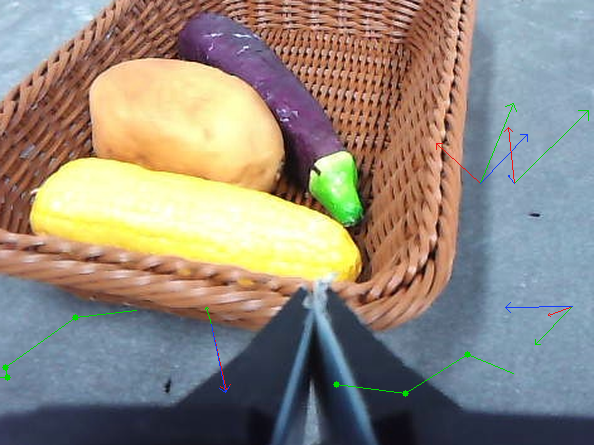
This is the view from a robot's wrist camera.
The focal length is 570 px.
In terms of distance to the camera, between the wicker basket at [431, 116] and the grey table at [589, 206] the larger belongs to the grey table.
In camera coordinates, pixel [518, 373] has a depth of 22.2 cm.
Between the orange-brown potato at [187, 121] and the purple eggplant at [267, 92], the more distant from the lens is the purple eggplant.
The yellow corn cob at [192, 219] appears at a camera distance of 21.4 cm.
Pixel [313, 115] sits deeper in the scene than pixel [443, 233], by 7.6 cm.
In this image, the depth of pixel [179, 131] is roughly 22.9 cm.
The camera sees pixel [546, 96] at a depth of 34.3 cm.
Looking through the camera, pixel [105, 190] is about 22.1 cm away.
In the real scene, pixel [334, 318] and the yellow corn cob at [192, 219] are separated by 11.4 cm, point to point.
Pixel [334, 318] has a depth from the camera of 11.1 cm.
